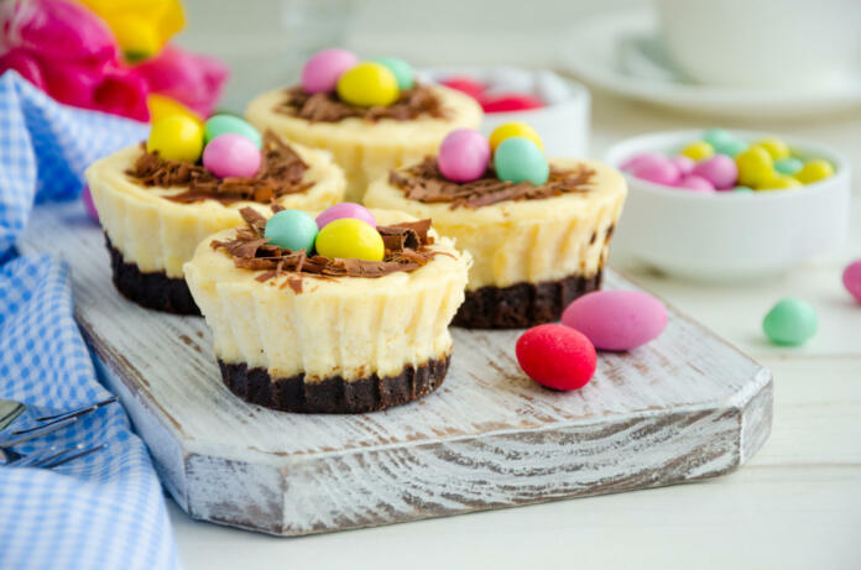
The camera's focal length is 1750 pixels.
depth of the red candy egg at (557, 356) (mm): 439
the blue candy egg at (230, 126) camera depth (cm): 50
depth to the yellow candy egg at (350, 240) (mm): 430
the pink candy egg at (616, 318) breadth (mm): 16
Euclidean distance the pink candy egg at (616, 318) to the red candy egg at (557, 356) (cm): 3
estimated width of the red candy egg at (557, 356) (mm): 16
